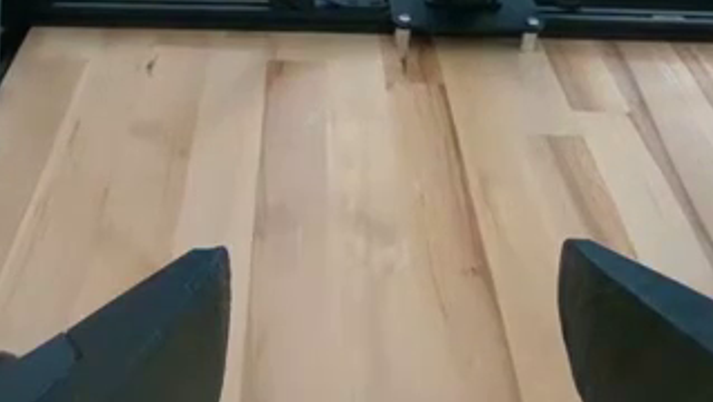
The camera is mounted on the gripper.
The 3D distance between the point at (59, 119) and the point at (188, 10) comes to 147 mm.
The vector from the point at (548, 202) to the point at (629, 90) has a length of 156 mm.
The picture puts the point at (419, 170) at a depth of 481 mm.
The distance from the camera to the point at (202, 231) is 431 mm.
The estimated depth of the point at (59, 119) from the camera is 493 mm.
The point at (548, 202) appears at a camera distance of 469 mm.
